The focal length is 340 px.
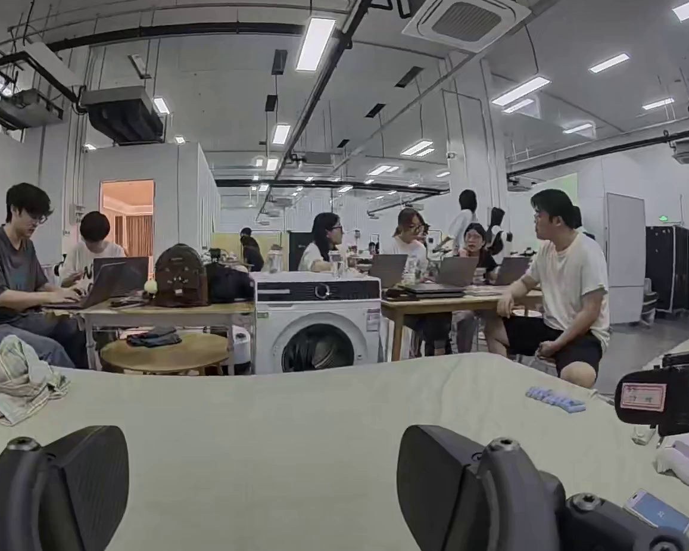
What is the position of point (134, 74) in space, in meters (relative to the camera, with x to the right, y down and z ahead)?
(-4.178, -4.391, 5.388)

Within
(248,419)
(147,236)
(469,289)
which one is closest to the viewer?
(248,419)

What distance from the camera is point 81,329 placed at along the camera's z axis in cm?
135.0

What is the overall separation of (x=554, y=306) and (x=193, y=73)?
761.7cm

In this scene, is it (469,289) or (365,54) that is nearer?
(469,289)

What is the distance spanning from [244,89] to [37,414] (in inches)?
315.90

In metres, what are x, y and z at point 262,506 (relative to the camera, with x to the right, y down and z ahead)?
(-0.107, 0.363, 0.442)

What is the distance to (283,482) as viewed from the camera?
0.512 m

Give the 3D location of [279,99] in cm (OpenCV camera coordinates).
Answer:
(-139.0, -429.3, 743.6)

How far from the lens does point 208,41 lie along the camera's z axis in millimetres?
5082

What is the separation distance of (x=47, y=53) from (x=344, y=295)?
4178 mm

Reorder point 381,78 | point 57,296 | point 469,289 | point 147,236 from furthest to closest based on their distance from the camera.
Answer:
point 381,78
point 147,236
point 469,289
point 57,296

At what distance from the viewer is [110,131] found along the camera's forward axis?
442.6 centimetres

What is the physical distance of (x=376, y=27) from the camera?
5293 millimetres

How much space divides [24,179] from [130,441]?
20.140 feet

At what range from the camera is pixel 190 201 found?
568.5cm

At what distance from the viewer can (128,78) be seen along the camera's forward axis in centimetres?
531.5

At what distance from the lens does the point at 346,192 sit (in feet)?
28.400

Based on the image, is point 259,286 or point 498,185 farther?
point 498,185

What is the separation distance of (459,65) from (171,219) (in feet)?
19.478

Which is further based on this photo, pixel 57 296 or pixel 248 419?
pixel 57 296

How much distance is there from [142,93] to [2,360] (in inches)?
197.68

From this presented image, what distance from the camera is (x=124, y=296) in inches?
52.72
